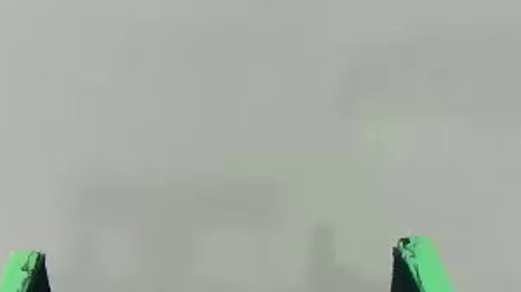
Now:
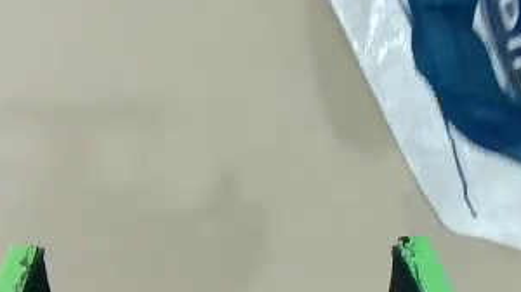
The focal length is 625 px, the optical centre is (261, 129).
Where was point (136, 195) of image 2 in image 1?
[150, 135]
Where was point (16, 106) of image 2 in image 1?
out of view
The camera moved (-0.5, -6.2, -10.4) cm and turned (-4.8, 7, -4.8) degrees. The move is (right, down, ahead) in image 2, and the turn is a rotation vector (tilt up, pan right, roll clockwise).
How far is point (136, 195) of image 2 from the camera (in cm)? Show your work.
Same point in image 1: (150, 135)
Lens distortion: small
Without the rotation = (150, 135) rotated by (4.8, -7, 4.8) degrees = (71, 69)
Shift in y = 69 - 195 = -126 px
Pixels from centre = 69 - 129 = -60 px
Depth = (focal length * move down - pixels from centre * move ahead) / shift = (625 * (-6.2) - (-60) * (-10.4)) / (-126) = (-3875 - 624) / (-126) = -4499 / (-126) = 35.7 cm
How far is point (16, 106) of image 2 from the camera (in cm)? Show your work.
Same point in image 1: out of view, so can't triangulate
Estimated depth ≈ 35.2 cm
